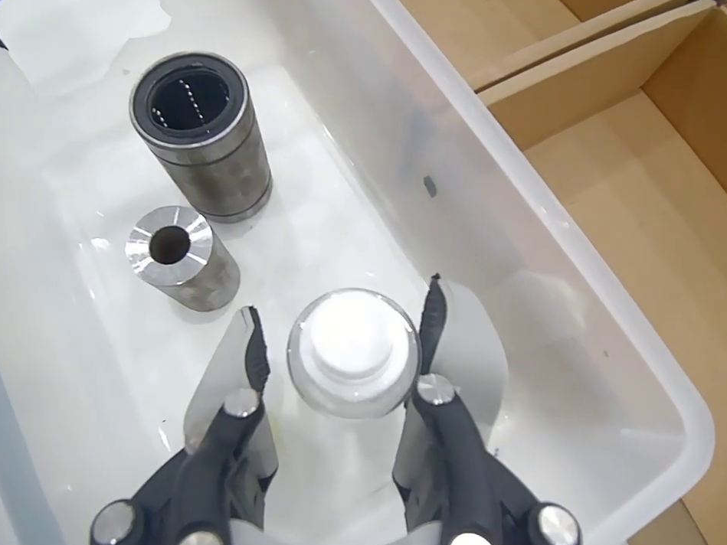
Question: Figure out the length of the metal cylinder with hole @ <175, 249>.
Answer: approx. 5.6 cm

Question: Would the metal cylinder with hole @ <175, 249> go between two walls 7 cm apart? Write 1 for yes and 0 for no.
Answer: 1

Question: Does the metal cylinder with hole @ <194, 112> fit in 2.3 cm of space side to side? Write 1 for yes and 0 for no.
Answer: 0

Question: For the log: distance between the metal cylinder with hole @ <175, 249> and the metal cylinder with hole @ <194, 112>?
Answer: approx. 7.1 cm

